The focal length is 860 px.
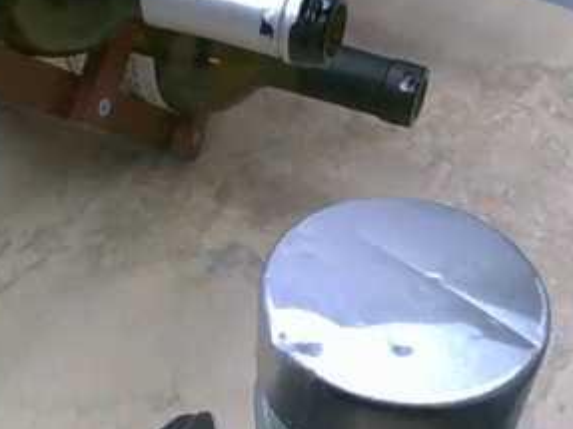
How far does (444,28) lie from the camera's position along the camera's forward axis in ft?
1.959

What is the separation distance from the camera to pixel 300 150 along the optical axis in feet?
1.626

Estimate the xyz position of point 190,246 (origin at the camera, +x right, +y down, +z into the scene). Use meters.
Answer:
(-0.046, 0.017, 0.438)

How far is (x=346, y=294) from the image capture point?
0.314ft

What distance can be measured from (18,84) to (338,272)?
262 mm

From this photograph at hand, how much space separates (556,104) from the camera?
1.765ft

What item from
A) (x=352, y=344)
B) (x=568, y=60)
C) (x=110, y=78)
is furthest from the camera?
(x=568, y=60)

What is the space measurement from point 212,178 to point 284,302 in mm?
383

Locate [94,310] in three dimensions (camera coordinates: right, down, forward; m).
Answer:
(-0.087, 0.045, 0.405)

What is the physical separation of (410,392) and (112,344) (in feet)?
1.050

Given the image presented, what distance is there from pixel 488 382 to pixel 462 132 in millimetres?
440

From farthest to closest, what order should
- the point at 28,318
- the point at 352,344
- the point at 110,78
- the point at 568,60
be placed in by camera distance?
the point at 568,60, the point at 28,318, the point at 110,78, the point at 352,344

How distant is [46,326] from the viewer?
398 mm

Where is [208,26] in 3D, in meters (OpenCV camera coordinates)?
(-0.026, -0.065, 0.315)

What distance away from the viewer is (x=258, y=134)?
0.504m

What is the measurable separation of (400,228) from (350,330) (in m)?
0.017

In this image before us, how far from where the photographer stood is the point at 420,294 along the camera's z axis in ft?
0.312

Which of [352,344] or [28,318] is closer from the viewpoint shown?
[352,344]

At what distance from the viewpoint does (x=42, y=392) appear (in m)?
0.372

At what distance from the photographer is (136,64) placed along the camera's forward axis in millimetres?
405

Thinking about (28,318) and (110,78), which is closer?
(110,78)

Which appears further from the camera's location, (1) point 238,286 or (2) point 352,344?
(1) point 238,286
